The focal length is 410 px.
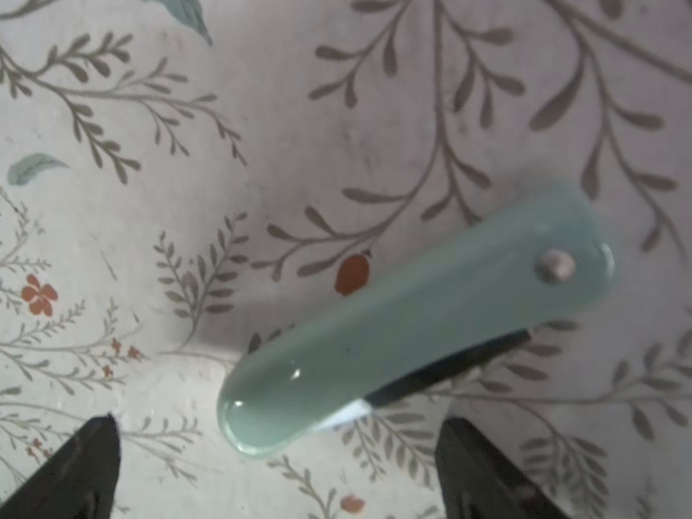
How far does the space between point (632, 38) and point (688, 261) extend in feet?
0.134

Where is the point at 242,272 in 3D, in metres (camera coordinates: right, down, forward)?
(-0.028, 0.003, 0.105)

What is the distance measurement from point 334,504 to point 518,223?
86 millimetres

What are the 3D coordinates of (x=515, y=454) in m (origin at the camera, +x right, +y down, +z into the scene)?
(0.038, 0.041, 0.108)

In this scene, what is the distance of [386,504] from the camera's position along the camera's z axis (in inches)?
4.64

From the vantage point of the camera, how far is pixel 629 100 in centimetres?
8.2

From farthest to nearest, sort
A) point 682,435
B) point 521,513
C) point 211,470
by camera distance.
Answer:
point 211,470
point 682,435
point 521,513

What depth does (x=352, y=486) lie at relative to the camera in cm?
11.8

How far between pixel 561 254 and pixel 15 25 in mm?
147

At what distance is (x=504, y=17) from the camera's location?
80 millimetres

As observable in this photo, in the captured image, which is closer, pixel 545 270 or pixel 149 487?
pixel 545 270

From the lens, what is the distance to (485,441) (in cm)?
9.6

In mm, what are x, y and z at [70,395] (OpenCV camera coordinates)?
(-94, 43, 128)

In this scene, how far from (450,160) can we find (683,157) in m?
0.039

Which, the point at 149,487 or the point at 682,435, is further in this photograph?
the point at 149,487

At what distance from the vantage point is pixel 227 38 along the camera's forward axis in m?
0.088

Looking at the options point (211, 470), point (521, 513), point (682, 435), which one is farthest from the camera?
point (211, 470)

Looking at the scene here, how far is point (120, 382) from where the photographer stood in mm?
123

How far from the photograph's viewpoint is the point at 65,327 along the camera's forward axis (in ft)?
0.396

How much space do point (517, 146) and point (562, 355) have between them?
4.3 cm

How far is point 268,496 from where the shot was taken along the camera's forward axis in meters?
0.125

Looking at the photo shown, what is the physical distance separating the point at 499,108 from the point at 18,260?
0.143 metres

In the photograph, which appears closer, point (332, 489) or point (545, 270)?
point (545, 270)
